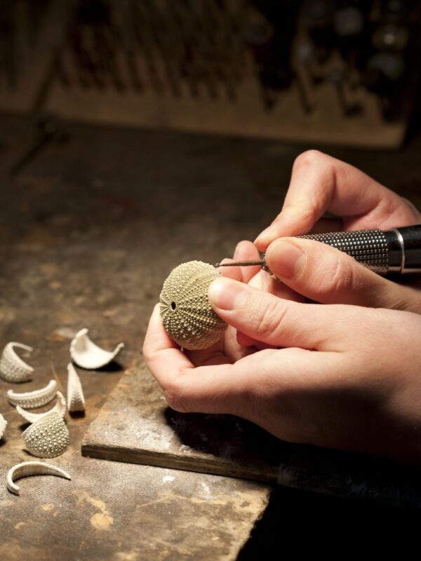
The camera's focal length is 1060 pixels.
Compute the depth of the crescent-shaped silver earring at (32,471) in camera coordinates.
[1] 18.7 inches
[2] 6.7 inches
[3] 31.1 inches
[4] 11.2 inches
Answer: [1]
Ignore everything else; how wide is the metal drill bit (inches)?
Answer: 0.1 inches
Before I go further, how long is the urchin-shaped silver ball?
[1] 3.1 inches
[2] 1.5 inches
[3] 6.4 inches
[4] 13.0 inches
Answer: [2]
